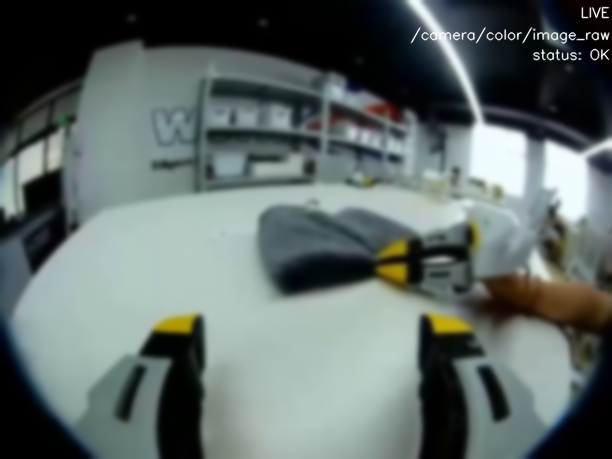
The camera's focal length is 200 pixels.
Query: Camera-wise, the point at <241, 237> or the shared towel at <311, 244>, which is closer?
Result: the shared towel at <311, 244>
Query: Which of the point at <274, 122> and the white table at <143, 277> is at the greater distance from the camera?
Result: the point at <274, 122>
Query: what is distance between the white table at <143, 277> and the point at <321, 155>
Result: ~231.5 cm
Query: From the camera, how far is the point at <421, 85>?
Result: ~303.3 cm
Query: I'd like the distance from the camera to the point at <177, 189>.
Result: ~207.2 cm
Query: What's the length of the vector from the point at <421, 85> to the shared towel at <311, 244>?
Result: ~476.5 cm
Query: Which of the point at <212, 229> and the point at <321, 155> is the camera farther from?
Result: the point at <321, 155>
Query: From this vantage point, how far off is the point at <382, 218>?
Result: ~34.6 cm
